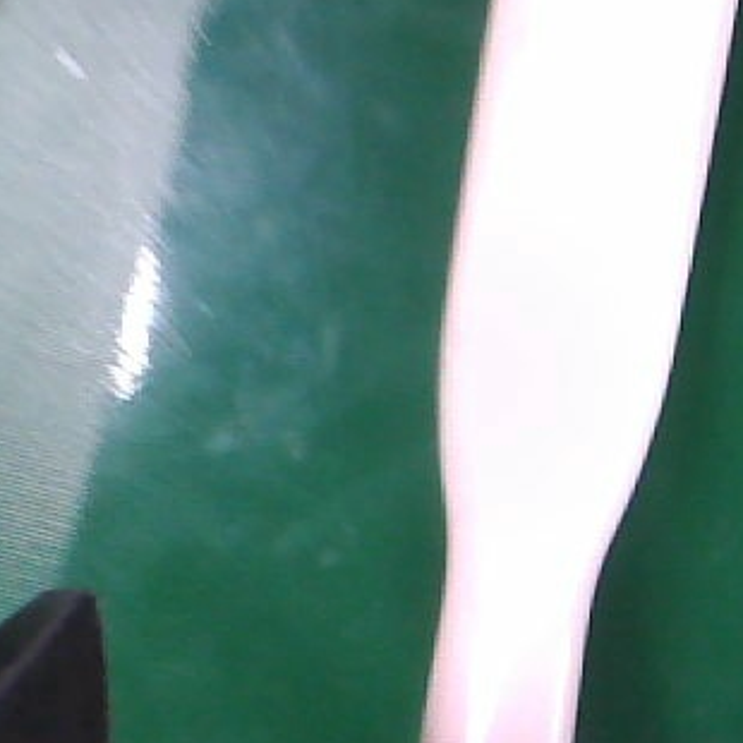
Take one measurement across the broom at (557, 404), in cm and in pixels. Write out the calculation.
True size ~ 3.7 cm
Endpoints: (438, 385), (656, 421)
Size in pixels = sqrt((656 - 438)**2 + (421 - 385)**2) = 221 px
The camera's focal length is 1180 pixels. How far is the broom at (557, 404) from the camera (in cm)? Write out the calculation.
Depth = focal length * true size / size in pixels = 1180 * 3.7 / 221 = 19.8 cm
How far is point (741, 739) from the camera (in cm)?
25.2
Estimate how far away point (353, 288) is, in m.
0.25
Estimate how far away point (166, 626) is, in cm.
24.9
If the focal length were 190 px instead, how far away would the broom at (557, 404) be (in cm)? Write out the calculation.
Depth = focal length * true size / size in pixels = 190 * 3.7 / 221 = 3.2 cm
